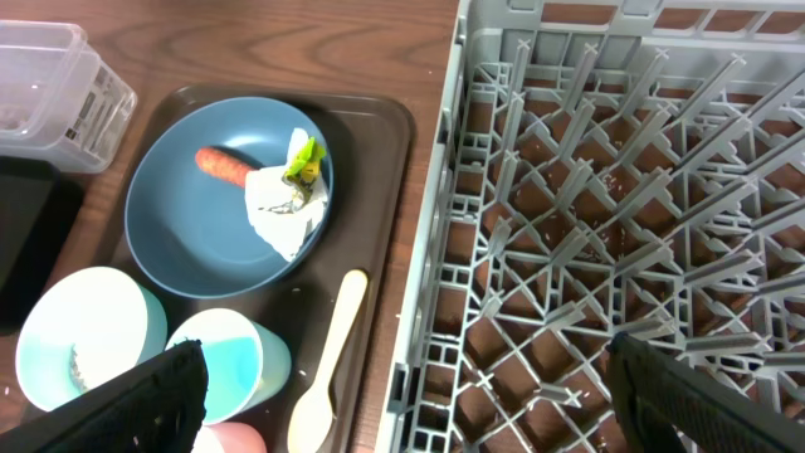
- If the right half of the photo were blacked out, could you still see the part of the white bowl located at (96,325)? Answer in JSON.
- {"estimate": "yes"}
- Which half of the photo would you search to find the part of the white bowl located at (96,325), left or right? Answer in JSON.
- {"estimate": "left"}
